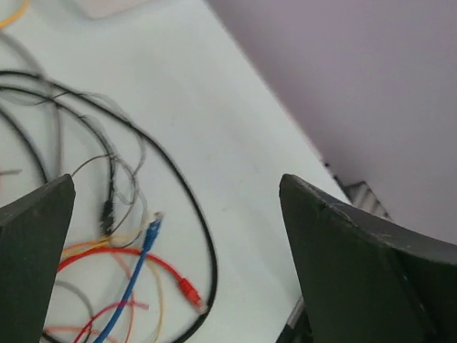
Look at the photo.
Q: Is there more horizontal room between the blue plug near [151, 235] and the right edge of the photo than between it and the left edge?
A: yes
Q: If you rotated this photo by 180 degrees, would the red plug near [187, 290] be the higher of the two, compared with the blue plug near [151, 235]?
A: yes
